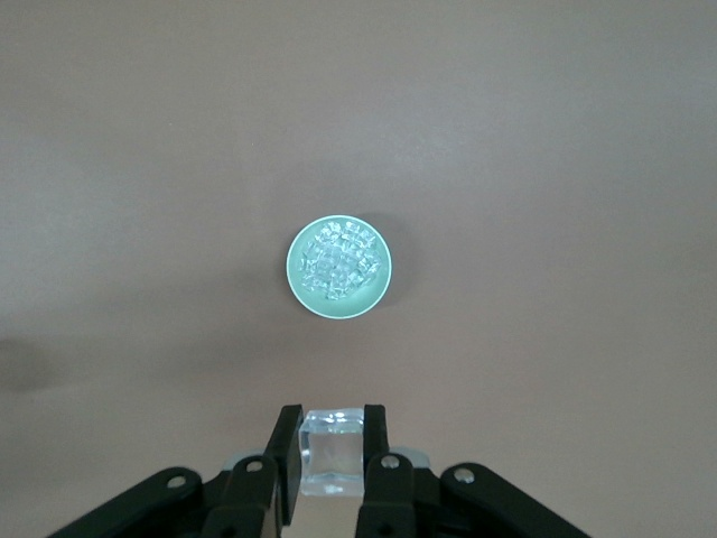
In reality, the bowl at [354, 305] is 13.5 centimetres wide.
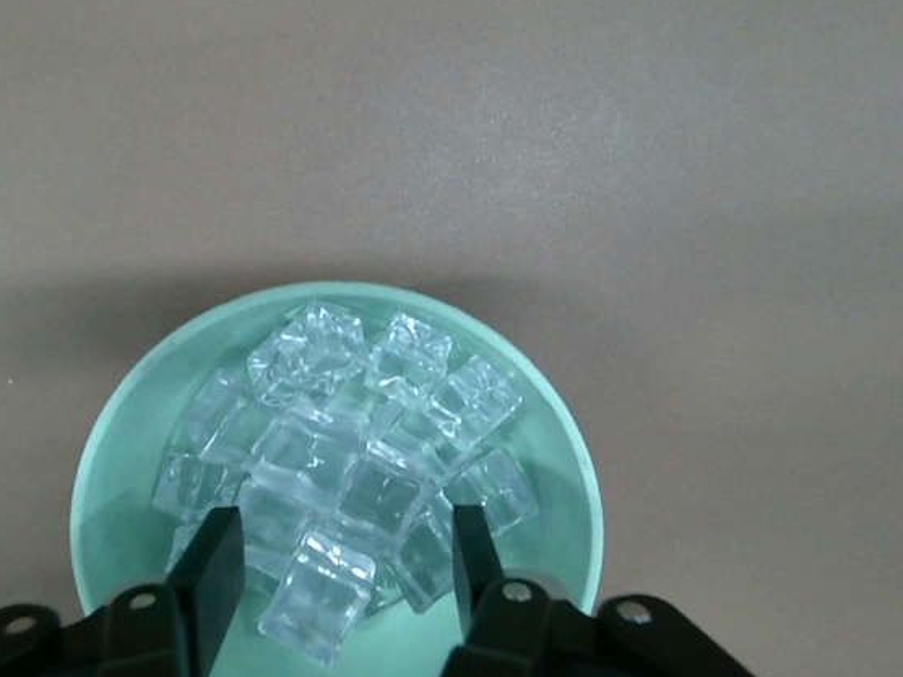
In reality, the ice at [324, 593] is 2.4 centimetres wide.
